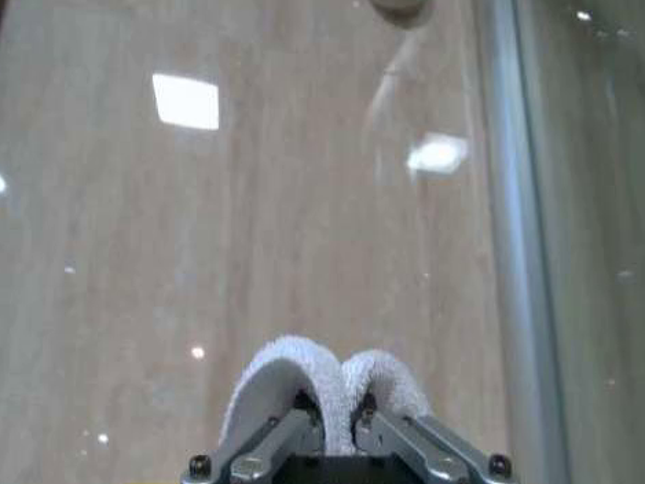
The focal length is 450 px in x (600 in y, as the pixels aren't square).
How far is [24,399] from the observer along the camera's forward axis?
12.85 inches

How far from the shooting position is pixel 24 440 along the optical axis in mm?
318

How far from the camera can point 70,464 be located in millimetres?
320

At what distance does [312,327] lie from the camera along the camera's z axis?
38.5 cm

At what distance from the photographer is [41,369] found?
335mm

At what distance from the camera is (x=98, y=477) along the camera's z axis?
1.052 ft

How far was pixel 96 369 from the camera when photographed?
34.2 centimetres

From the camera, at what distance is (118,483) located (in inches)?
12.67

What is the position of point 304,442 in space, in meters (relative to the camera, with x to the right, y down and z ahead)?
(-0.006, 0.047, 0.139)

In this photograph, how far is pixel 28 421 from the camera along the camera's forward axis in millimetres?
322

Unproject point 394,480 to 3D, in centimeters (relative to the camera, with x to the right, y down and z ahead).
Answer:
(1.9, 4.8, 11.9)

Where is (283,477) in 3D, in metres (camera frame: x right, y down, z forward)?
(-0.010, 0.048, 0.120)
